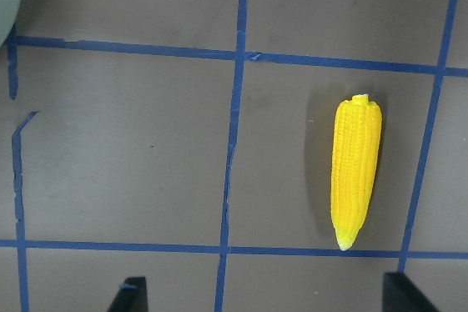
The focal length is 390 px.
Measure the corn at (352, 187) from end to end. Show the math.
Real size ≈ 18.5 cm
Endpoints: (347, 248), (360, 95)
Size in the image = √((360 − 347)² + (248 − 95)²) = 154 px
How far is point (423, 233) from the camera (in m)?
0.51
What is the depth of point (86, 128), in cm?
44.0
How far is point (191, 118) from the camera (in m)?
0.45
